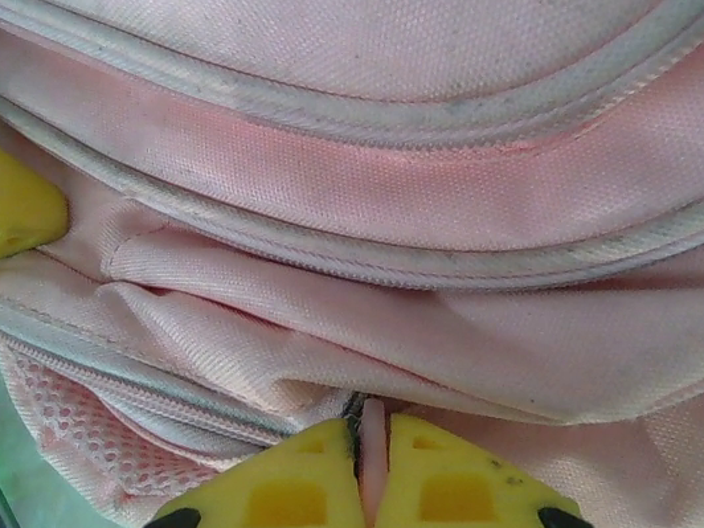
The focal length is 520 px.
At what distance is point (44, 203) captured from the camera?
14.3cm

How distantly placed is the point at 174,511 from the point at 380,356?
0.049 metres

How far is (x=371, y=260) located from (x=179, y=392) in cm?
5.5

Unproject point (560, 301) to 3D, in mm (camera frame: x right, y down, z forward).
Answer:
(40, 7, 100)

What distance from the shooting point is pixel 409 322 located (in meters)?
0.105

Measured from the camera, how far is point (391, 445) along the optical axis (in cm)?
8.2

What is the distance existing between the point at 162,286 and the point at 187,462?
4.6cm

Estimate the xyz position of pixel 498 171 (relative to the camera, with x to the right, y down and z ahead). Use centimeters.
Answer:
(2.7, -1.7, 9.4)

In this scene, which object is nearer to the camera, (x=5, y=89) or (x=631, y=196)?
(x=631, y=196)

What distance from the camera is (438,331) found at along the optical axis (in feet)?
0.340

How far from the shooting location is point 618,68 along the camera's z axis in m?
0.078

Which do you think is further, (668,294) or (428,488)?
(668,294)

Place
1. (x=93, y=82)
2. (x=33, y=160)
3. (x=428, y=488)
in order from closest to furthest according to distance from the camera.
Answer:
(x=428, y=488)
(x=93, y=82)
(x=33, y=160)

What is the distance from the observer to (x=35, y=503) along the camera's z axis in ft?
0.877

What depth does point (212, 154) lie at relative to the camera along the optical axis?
113 millimetres

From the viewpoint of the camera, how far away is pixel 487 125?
3.39 inches

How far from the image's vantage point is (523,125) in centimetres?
8.5

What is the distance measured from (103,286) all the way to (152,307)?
2.2 cm

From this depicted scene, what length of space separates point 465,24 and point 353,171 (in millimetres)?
34

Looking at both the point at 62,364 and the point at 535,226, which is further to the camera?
the point at 62,364

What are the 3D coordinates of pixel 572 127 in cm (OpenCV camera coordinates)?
(3.7, -2.3, 8.6)

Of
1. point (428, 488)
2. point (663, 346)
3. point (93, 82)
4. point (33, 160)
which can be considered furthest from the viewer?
point (33, 160)

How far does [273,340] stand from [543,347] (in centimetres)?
5.5
